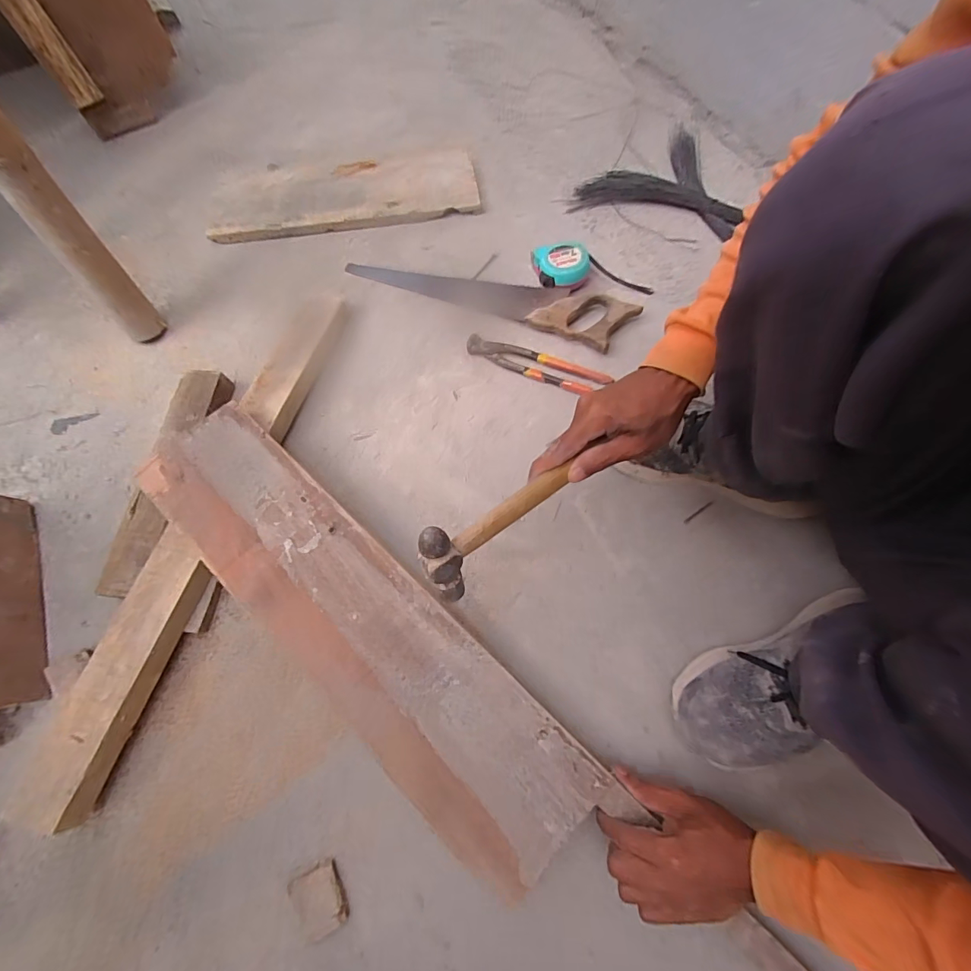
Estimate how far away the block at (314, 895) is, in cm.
43.3
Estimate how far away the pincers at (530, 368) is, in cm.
64.8
